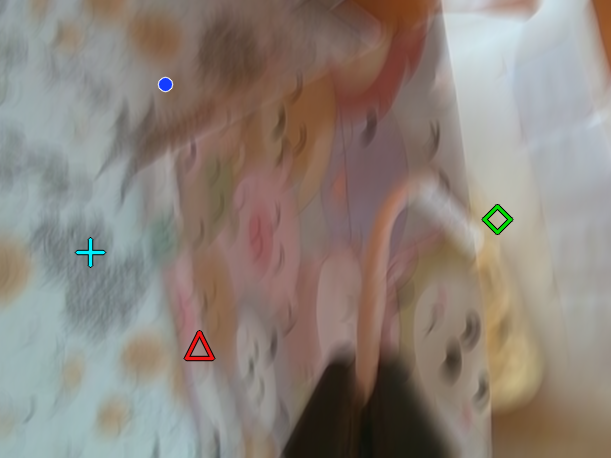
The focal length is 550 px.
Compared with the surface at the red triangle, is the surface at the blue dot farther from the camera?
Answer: yes
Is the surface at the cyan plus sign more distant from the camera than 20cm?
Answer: yes
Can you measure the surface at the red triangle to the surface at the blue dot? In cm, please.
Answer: 19.6
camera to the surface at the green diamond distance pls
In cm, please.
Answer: 23.7
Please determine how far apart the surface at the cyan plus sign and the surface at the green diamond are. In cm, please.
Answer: 26.0
